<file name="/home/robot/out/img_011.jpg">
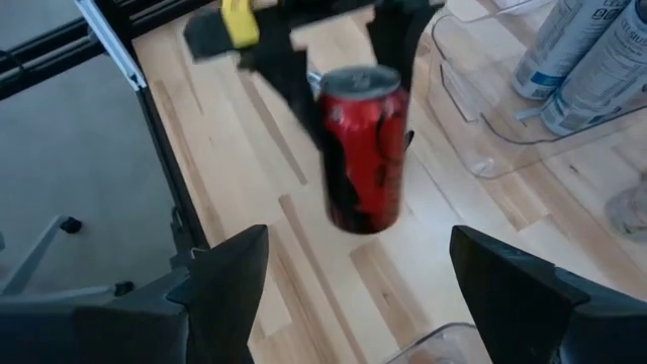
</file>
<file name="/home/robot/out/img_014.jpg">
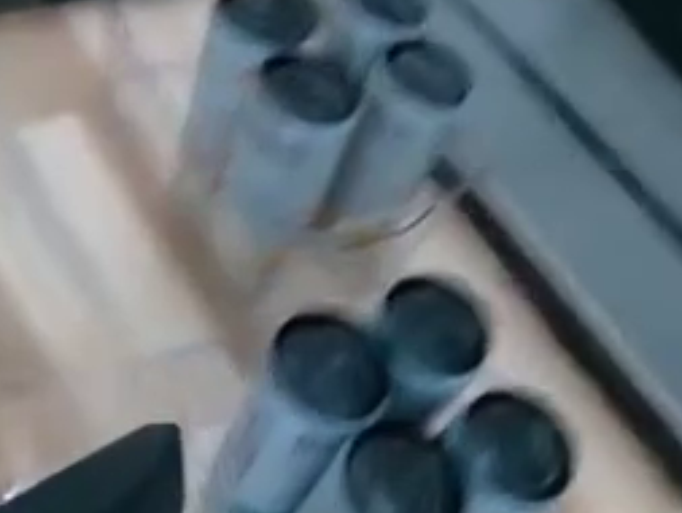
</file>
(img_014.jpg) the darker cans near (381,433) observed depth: 35.5 cm.
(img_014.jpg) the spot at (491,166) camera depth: 206.9 cm.
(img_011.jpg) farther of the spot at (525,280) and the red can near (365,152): The red can near (365,152).
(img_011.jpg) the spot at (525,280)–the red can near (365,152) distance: 15.9 cm.
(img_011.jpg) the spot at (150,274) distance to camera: 128.2 cm.
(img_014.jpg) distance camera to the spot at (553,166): 213.4 cm.
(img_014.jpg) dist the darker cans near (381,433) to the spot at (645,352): 161.5 cm.
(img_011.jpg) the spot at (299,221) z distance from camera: 39.7 cm.
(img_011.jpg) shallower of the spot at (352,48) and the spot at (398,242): The spot at (398,242).
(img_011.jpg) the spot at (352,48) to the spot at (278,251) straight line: 31.4 cm.
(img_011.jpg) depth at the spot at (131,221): 138.3 cm.
